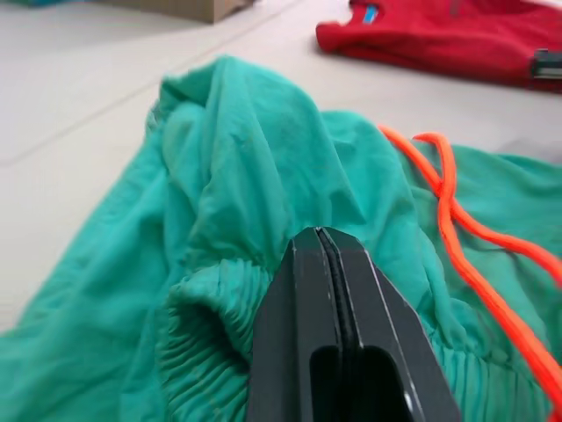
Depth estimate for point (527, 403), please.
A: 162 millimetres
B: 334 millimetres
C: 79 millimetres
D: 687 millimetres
C: 79 millimetres
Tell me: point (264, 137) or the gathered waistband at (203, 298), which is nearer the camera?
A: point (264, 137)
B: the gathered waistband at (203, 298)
B: the gathered waistband at (203, 298)
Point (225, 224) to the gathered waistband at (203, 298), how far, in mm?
23 millimetres
